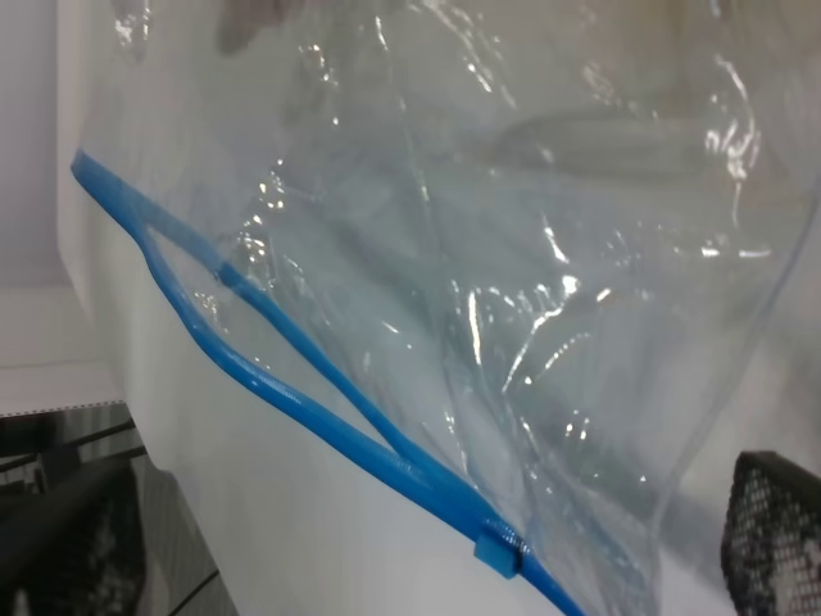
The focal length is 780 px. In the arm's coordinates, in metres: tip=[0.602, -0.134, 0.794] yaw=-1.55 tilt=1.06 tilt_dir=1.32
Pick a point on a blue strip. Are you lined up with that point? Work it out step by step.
Blue strip: at (414, 474)
Spot straight below the gripper: (700, 438)
Offset right in the image ≈ -0.061 m
Offset up in the image ≈ -0.023 m
Image right, in the arm's axes = (cos(yaw), sin(yaw)) = (cos(-1.55), sin(-1.55)) = (0.021, -1.000)
Image up, in the arm's axes = (-sin(yaw), cos(yaw)) = (1.000, 0.021)
Move = offset right × image right + offset up × image up = -0.061 × (0.021, -1.000) + (-0.023) × (1.000, 0.021) = (-0.024, 0.061) m
Target = tip + move = (0.602, -0.134) + (-0.024, 0.061) = (0.578, -0.073) m
Distance to move = √((-0.024)² + 0.061²) = 0.066 m
Lined up (within 0.02 m)? 0.066 ≥ 0.02, so no
